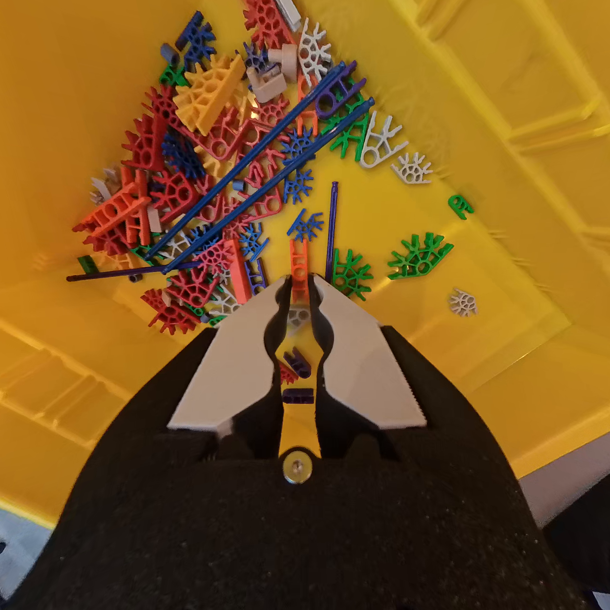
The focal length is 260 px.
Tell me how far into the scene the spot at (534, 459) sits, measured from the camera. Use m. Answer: 0.142
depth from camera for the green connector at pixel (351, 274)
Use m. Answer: 0.152
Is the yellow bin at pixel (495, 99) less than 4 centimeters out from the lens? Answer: no
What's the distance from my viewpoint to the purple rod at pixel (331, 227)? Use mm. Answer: 140
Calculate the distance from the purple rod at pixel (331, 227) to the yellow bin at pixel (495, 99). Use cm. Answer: 7.8
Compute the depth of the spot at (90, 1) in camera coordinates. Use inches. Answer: 3.3
